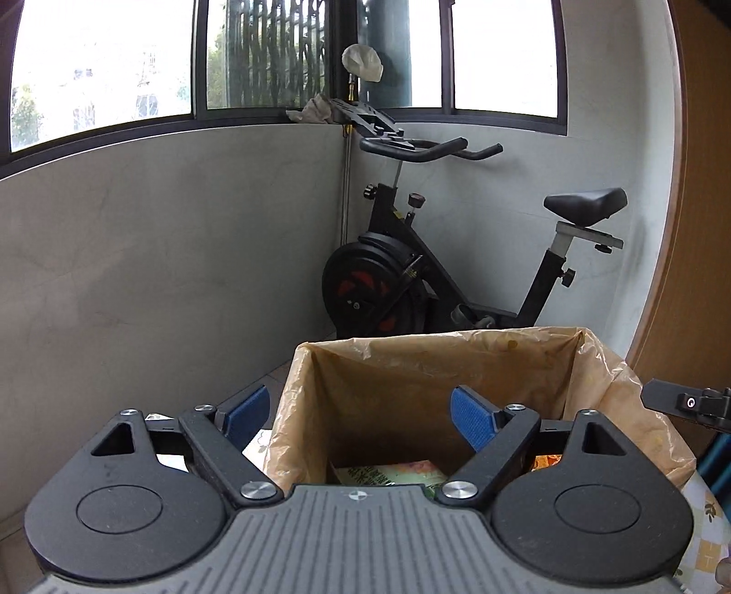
Checking: how far is the spot at pixel x=113, y=214 from the spot at pixel x=151, y=555 (mm)? Leave out the unit.
=> 1020
How far into the scene is the spot at pixel x=151, y=555, counting from the camera (mm)? Leave out the unit.
=> 37
please estimate depth for the spot at pixel x=435, y=185
Report lengths in mm. Leave out the unit.
=> 1278
I need to know which is nearer the camera, the spot at pixel x=113, y=214 or the spot at pixel x=548, y=182.
=> spot at pixel x=113, y=214
Is the spot at pixel x=306, y=254 less than 3000 mm out from the lens? Reply YES or NO.
=> YES
Work out how far the spot at pixel x=453, y=270 is from the camera's viewpoint. Report lengths in mm. Leave out the unit.
=> 1367
What's the 3D distance the spot at pixel x=306, y=254 to the spot at pixel x=453, y=270 (mm)? Leave out the unit.
=> 615
In three-dimensional space, how far apart are the spot at pixel x=548, y=182 and the spot at pixel x=435, y=185 (mm)? Leave out the unit.
=> 451
